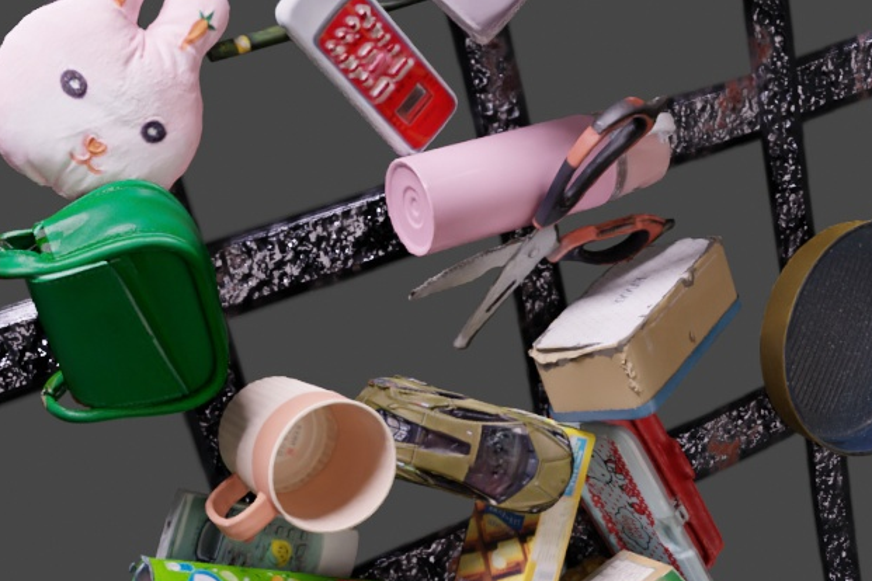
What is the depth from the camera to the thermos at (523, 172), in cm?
87.1
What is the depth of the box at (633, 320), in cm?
90.1
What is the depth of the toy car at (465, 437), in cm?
87.1
